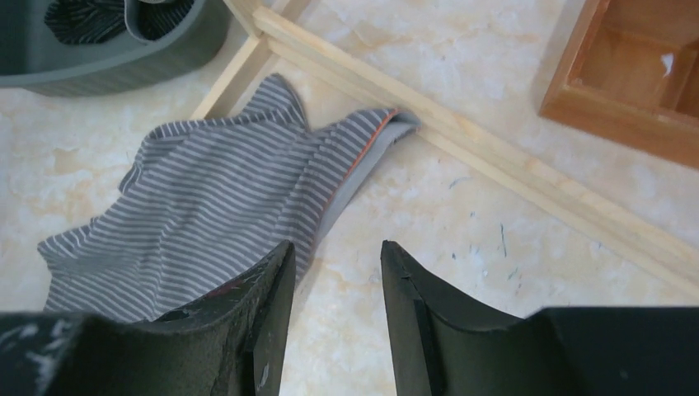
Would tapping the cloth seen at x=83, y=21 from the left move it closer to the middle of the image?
Yes
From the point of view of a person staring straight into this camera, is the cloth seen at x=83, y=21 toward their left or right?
Right
